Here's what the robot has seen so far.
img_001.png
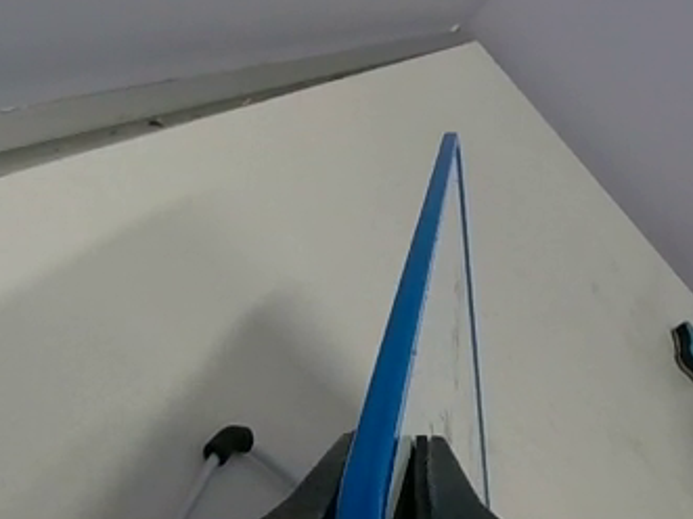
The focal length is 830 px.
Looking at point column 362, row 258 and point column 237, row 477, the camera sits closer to point column 237, row 477.
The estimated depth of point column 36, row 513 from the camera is 11.3 inches.
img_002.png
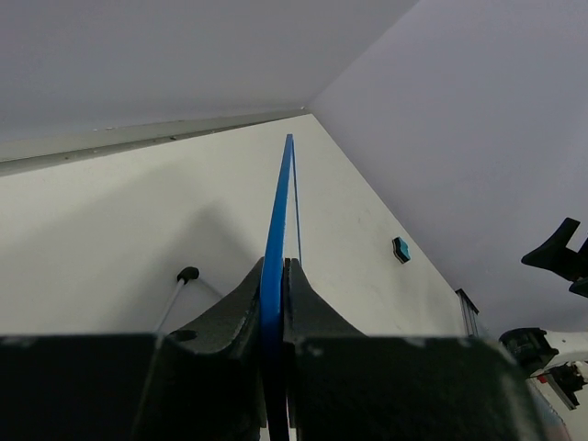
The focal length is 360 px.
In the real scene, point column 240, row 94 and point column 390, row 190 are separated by 24.6 inches, point to point.
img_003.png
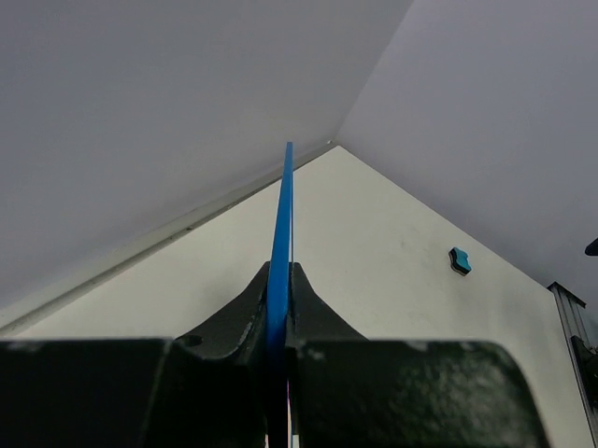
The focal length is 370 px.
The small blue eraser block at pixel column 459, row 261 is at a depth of 32.4 inches.
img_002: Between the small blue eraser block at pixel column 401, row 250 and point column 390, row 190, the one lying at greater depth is point column 390, row 190.
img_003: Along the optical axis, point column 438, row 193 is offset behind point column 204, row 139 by 21.9 inches.
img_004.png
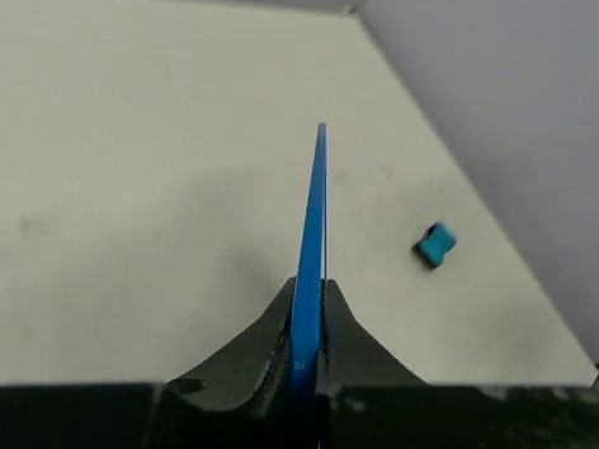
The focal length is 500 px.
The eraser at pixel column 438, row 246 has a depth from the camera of 24.1 inches.
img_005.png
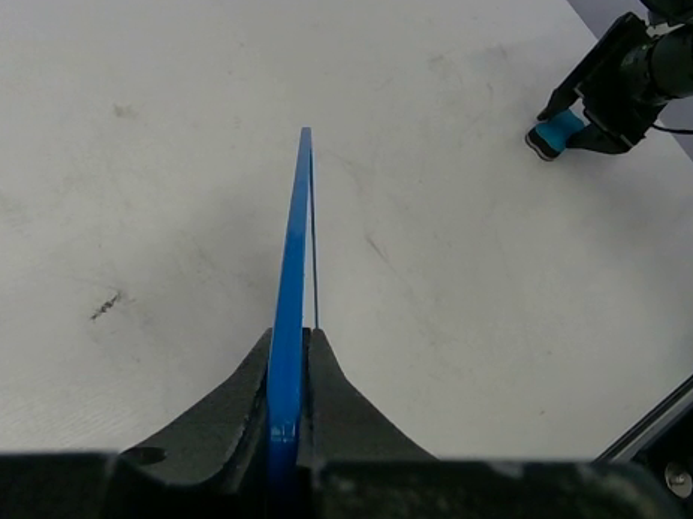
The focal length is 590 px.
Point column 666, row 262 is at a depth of 25.3 inches.
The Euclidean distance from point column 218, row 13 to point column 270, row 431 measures 21.5 inches.
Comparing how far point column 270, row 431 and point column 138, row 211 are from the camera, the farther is point column 138, row 211.
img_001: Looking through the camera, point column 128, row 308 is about 14.9 inches away.
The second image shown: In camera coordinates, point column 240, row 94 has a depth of 23.6 inches.
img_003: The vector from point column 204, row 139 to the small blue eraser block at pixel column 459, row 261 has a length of 24.6 inches.
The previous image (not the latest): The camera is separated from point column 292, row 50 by 27.5 inches.
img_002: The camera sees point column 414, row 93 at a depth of 38.4 inches.
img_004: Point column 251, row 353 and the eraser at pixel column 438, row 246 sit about 21.8 inches from each other.
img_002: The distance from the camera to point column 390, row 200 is 43.0 inches.
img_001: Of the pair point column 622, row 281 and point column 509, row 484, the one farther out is point column 622, row 281.
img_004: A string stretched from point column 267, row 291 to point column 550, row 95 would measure 21.1 inches.
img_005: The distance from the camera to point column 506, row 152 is 24.5 inches.
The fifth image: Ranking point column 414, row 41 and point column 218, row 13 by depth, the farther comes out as point column 414, row 41.
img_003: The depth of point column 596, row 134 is 32.6 inches.
